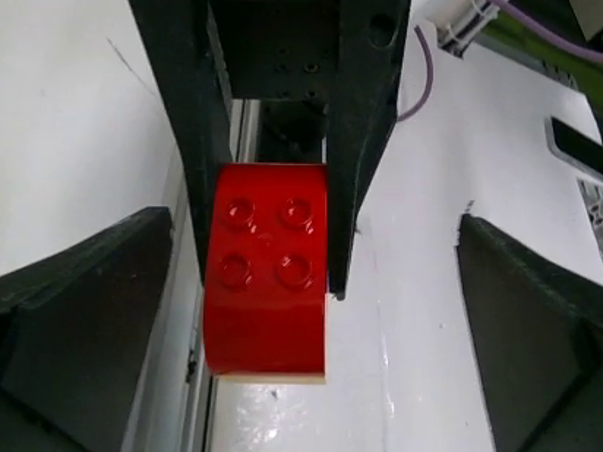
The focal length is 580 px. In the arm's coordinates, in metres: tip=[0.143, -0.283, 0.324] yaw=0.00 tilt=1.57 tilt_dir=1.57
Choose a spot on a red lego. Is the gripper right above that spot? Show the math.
Red lego: pixel (267, 258)
Where the gripper would land: (299, 237)
Offset right in the picture: about -0.006 m
Offset up in the picture: about -0.005 m
Picture right, in the arm's axes = (cos(yaw), sin(yaw)) = (cos(0.00), sin(0.00)) = (1.000, 0.000)
Picture up, in the arm's axes = (-sin(yaw), cos(yaw)) = (0.000, 1.000)
Move = offset right * picture right + offset up * picture up = -0.006 * (1.000, 0.000) + (-0.005) * (0.000, 1.000) = (-0.006, -0.005) m
New position = tip + move = (0.143, -0.283) + (-0.006, -0.005) = (0.137, -0.288) m
Distance to move = sqrt((-0.006)^2 + (-0.005)^2) = 0.008 m
Lined up (within 0.02 m)? 0.008 < 0.02, so yes
